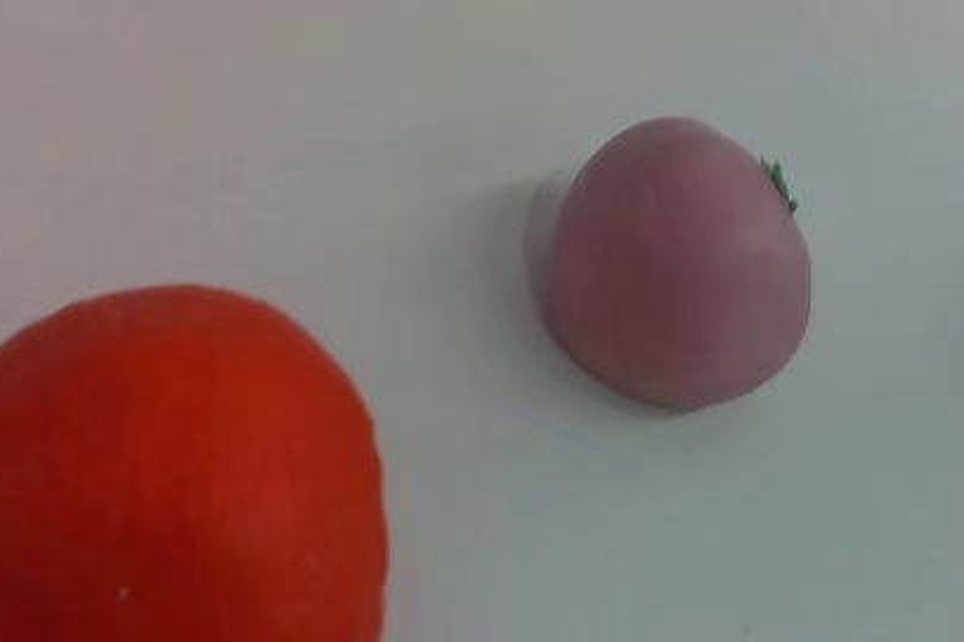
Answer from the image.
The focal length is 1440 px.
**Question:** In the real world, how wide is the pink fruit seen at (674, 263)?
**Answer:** 2.3 inches

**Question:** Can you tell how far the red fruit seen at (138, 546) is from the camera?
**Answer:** 8.1 inches

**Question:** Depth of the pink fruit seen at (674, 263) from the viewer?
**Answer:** 11.8 inches

